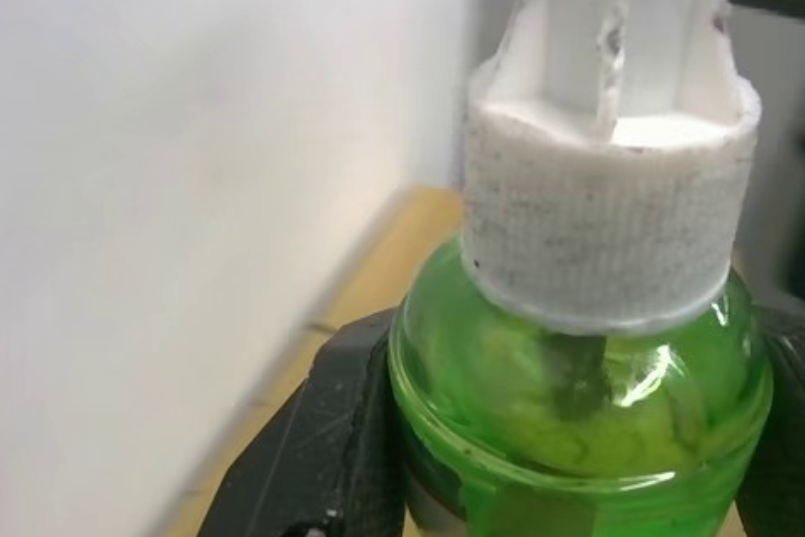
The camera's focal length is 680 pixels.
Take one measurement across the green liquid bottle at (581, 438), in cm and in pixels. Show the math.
Real size ≈ 3.5 cm
Opposite edges: (405, 418), (749, 458)
Apparent size = √((749 - 405)² + (458 - 418)²) = 346 px
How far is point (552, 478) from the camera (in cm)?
6.3
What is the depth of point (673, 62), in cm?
5.6
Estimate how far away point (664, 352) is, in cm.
6.2
